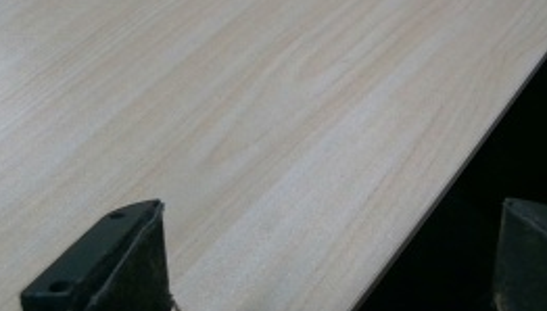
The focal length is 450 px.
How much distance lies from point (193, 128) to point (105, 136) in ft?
0.104

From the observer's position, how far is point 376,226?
0.455ft

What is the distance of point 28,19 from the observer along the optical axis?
206 millimetres

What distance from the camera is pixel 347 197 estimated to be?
14.5 centimetres

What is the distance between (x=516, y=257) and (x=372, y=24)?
0.126 metres

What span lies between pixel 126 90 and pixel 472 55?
0.439 ft

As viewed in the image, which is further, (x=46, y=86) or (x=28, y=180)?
(x=46, y=86)

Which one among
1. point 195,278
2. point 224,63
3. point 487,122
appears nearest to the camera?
point 195,278

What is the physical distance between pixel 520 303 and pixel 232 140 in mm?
105

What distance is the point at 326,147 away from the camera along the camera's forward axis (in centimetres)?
15.7

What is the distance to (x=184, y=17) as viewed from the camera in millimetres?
199

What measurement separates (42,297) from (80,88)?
0.133 m

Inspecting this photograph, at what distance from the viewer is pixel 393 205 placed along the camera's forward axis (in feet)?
0.467

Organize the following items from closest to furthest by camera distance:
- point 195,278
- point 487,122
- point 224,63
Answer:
point 195,278 < point 487,122 < point 224,63

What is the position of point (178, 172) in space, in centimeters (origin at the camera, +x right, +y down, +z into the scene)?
(-3.2, 0.6, 15.6)

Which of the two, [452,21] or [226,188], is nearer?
[226,188]

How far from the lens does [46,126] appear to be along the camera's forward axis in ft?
0.564

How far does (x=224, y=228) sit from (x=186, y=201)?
0.016 m

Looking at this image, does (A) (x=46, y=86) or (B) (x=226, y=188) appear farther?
(A) (x=46, y=86)

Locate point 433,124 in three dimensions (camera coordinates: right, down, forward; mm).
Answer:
(57, -11, 159)

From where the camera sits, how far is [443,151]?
0.152 meters

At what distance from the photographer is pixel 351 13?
192 mm

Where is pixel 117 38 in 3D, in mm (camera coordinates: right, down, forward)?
(-64, -48, 195)
